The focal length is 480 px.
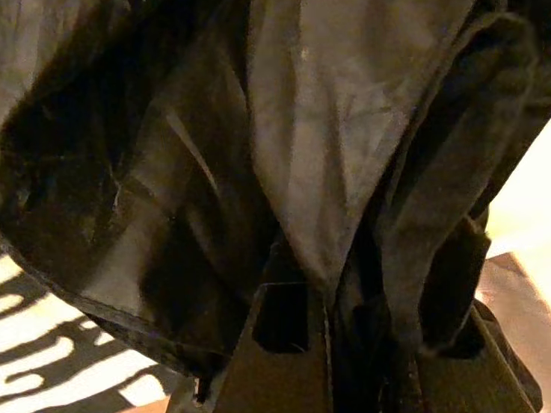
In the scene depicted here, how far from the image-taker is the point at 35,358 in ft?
2.620

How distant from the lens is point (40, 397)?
2.786 feet

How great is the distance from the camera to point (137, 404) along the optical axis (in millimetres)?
880

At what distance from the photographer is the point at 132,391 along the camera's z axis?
85.7cm

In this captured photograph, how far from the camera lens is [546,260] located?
14.51 inches

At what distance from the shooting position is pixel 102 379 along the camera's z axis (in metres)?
0.835

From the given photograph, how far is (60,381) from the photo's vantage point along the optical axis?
0.831 metres

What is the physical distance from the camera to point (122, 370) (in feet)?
2.709

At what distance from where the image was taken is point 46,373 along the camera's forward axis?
82.0 centimetres
